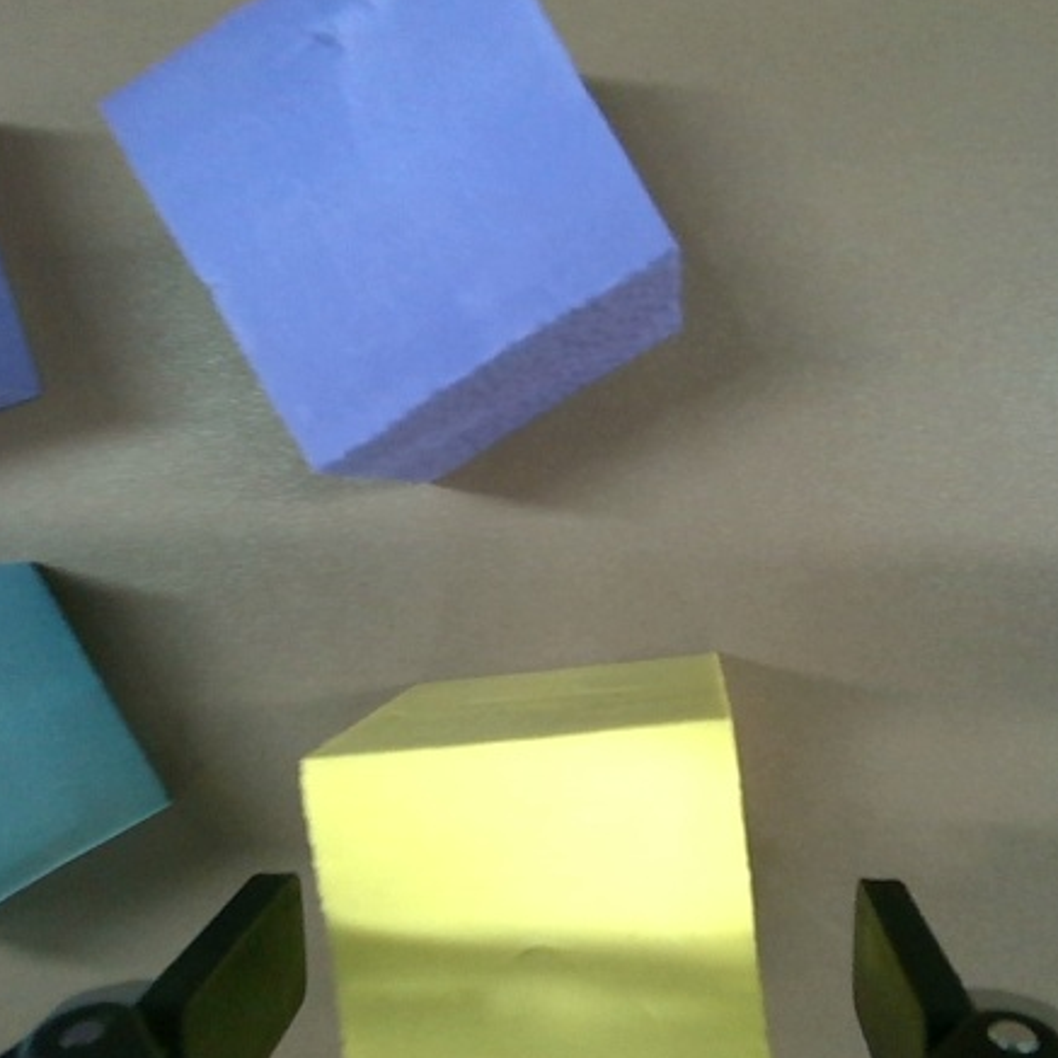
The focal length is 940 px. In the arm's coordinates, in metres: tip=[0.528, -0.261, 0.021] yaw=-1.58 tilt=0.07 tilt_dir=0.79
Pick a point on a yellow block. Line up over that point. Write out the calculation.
Yellow block: pixel (545, 916)
Going straight down, the gripper lands at: (578, 931)
Error right in the picture ≈ -0.001 m
Error up in the picture ≈ 0.016 m
Picture right, in the arm's axes = (cos(yaw), sin(yaw)) = (cos(-1.58), sin(-1.58)) = (-0.009, -1.000)
Picture up, in the arm's axes = (-sin(yaw), cos(yaw)) = (1.000, -0.009)
Move = error right × picture right + error up × picture up = -0.001 × (-0.009, -1.000) + 0.016 × (1.000, -0.009) = (0.016, 0.001) m
Target = tip + move = (0.528, -0.261) + (0.016, 0.001) = (0.544, -0.260) m
Length of the move = √(0.016² + 0.001²) = 0.016 m
Lined up to begin with (within 0.02 m)? 0.016 < 0.02, so yes
